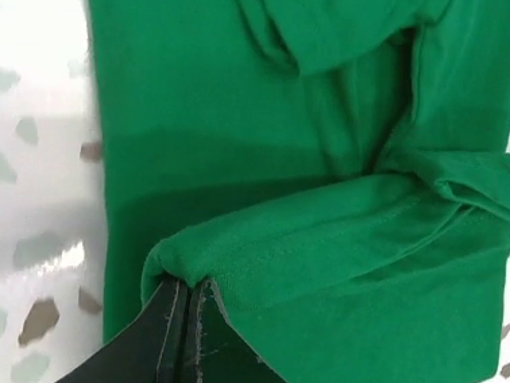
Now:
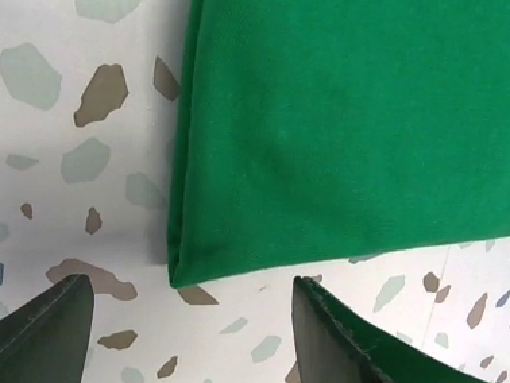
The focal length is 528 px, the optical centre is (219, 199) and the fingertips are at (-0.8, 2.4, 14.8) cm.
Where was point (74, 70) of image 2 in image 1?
[16, 308]
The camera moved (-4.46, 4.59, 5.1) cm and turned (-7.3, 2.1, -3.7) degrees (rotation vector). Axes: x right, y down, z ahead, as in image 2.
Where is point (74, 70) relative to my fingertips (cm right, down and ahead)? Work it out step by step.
In image 1: (16, 308)
Lens distortion: small
Without the rotation = (16, 308) rotated by (7.3, -2.1, 3.7) degrees = (-7, 227)
Parallax in y = 227 − 70 = 157 px
Pixels from centre = 227 − 199 = 28 px
Depth = (focal length × move down − pixels from centre × move ahead) / parallax = (528 × 4.59 − 28 × 5.1) / 157 = (2423.52 − 142.8) / 157 = 2280.72 / 157 = 14.5 cm
Right of the camera = (x − centre x) × depth / focal length = (74 − 219) × 14.5 / 528 = -4.0 cm
Down from the camera = (y − centre y) × depth / focal length = (70 − 199) × 14.5 / 528 = -3.5 cm
From the fingertips = (right, down, depth) − fingertips = (-4.0, -3.5, 14.5) − (-0.8, 2.4, 14.8) = (-3.2, -5.9, -0.3) cm
Between the fingers? no
